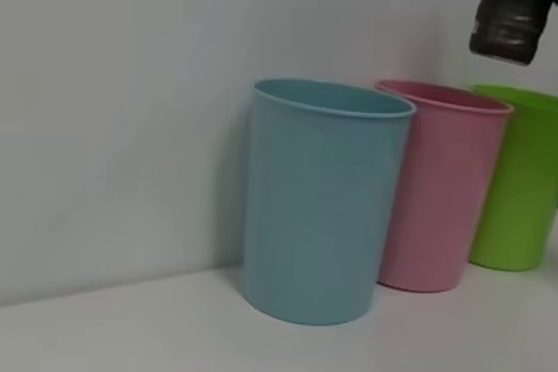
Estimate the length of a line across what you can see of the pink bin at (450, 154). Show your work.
True size ≈ 23.3 cm
Edges: (444, 87), (444, 289)
Size in pixels = 289 - 87 = 202 px
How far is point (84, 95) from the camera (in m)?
0.490
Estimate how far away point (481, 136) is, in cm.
57.4
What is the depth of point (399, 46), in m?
0.659
